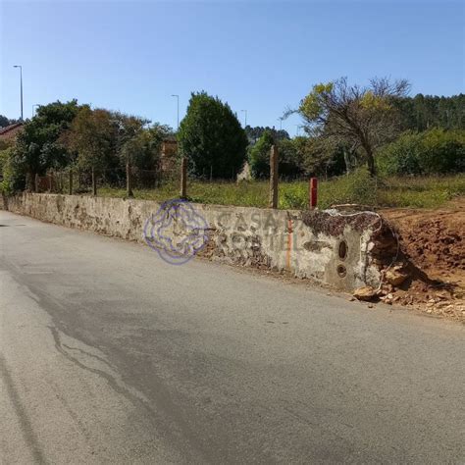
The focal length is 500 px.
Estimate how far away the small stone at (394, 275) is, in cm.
699.2
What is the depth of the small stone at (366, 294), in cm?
709.0
